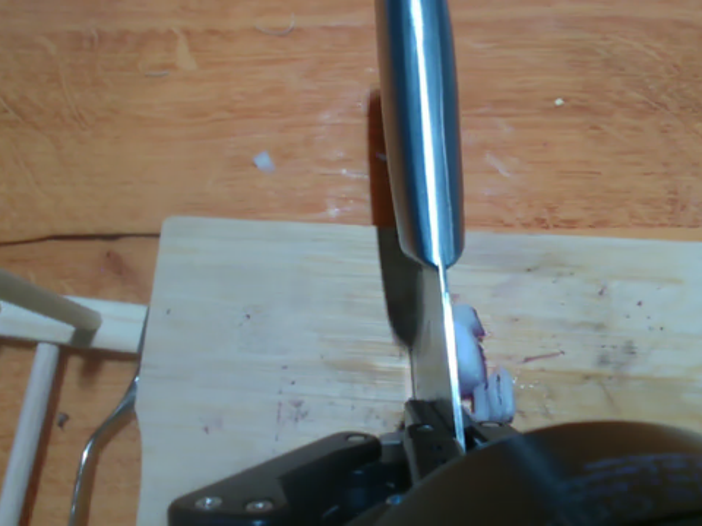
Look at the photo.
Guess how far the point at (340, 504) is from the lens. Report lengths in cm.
13 centimetres
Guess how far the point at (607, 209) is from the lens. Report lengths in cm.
29 centimetres
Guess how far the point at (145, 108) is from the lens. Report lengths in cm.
31 centimetres
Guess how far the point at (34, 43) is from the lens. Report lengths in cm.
32 centimetres
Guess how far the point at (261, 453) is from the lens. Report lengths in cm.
25 centimetres
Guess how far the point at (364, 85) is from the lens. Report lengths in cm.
31 centimetres
